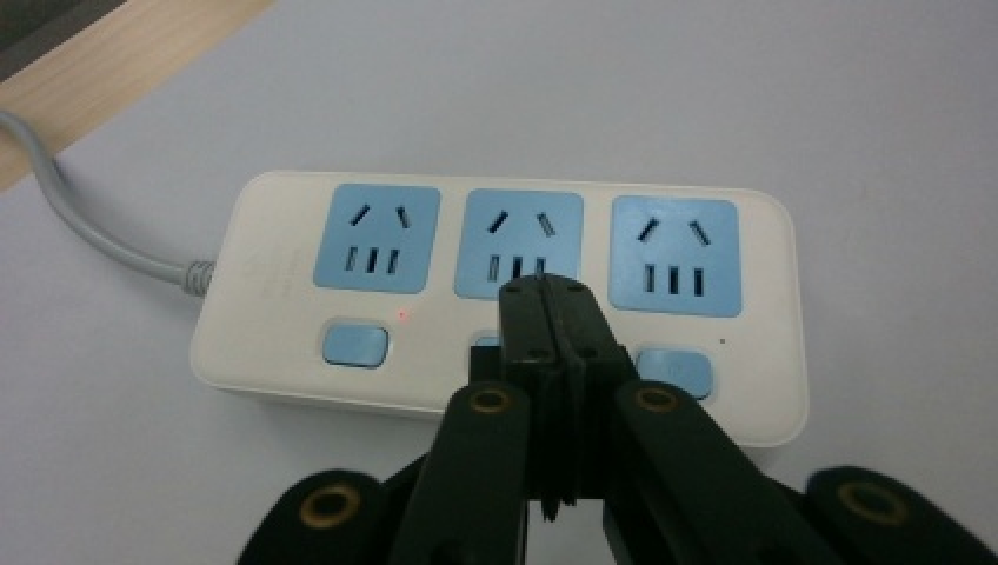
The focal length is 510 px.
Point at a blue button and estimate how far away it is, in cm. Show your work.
Position in the image: (354, 347)
Endpoints: (323, 344), (387, 344)
Apparent size = 387 - 323 = 64 px
Real size ≈ 1.8 cm
Distance from the camera = focal length * real size / apparent size = 510 * 1.8 / 64 = 14.3 cm
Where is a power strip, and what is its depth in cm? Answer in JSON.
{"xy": [368, 260], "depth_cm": 14.9}
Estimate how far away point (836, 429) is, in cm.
14.7
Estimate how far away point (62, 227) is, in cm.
20.6
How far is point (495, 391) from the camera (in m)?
0.075
